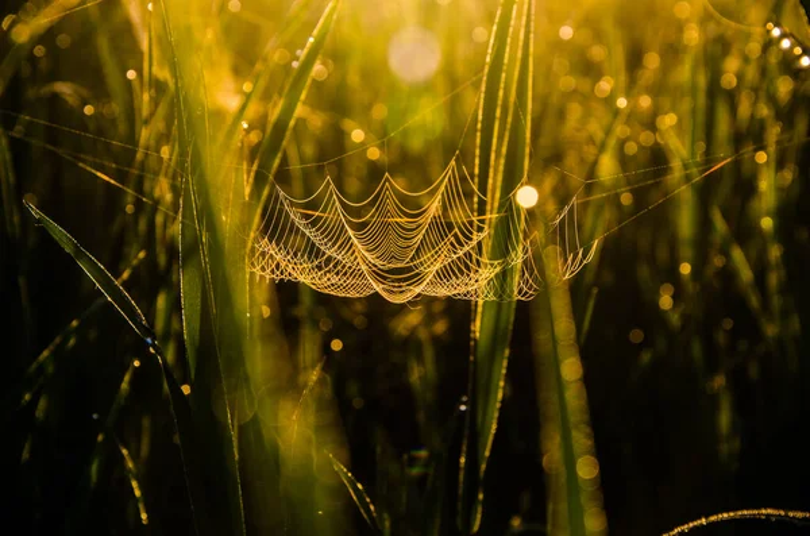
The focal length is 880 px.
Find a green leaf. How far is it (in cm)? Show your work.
Position in the image: (97, 276)
Edge pixels: (27, 201), (154, 343)
Apparent span = √((154 − 27)² + (343 − 201)²) = 191 px
Physical span ≈ 8.5 cm
Depth = focal length × physical span / apparent span = 880 × 8.5 / 191 = 39.2 cm
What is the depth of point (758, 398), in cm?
56.7
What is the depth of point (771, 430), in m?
0.545
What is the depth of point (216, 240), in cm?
39.3
